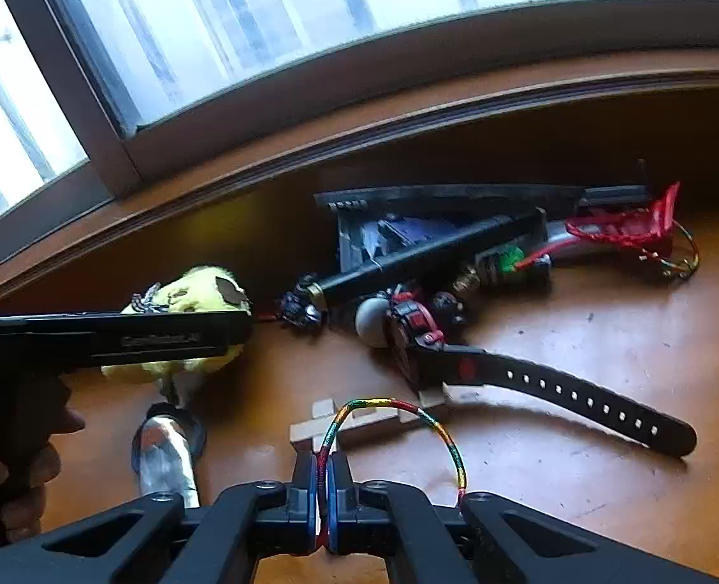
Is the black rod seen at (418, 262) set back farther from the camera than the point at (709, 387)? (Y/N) Y.
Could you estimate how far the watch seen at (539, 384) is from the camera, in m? 0.195 m.
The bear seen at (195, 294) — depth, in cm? 26.6 cm.
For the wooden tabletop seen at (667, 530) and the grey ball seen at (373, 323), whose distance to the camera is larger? The grey ball.
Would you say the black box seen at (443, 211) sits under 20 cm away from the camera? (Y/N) N.
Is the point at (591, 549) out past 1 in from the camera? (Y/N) Y.
